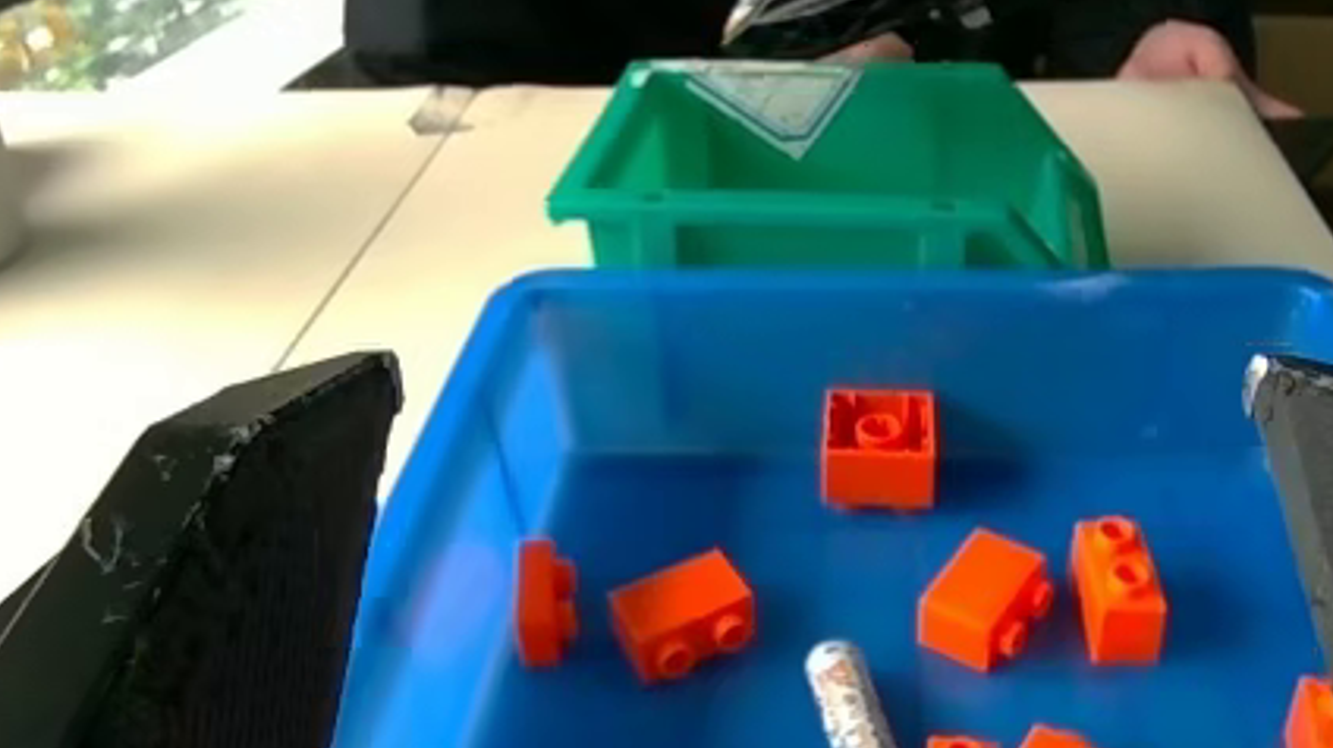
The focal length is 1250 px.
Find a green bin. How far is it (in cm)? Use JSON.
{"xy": [822, 168], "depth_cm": 44.5}
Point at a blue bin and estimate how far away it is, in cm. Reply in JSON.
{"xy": [627, 419], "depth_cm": 34.9}
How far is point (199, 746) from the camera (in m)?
0.065
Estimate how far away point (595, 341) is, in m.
0.340
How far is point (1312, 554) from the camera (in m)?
0.091
